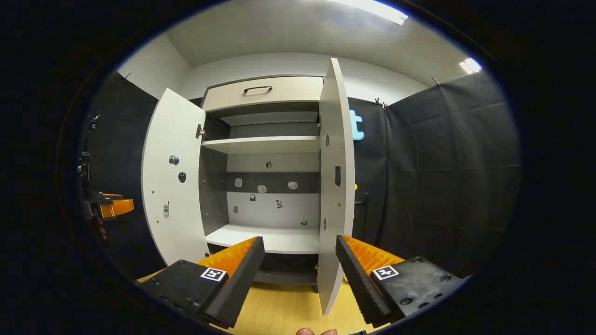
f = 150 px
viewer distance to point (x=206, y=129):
53.5 cm.
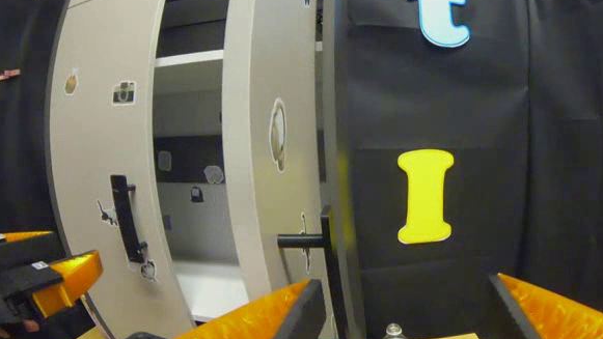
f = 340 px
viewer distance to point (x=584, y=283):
66.7 cm.
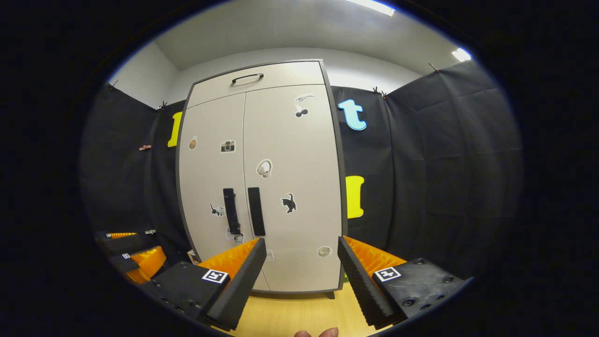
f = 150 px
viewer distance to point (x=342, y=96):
112.9 cm.
